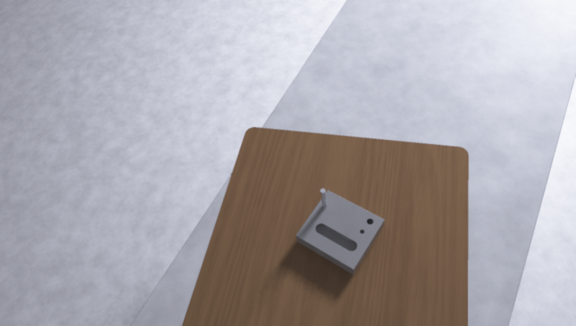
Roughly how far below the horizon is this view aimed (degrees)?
56
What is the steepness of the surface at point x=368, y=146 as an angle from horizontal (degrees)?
0
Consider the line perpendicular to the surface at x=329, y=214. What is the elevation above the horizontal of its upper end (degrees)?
90
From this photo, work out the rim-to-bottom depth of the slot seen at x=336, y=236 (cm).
1.1
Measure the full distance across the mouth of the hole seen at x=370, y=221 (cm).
1.1
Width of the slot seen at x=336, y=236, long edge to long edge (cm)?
1.9
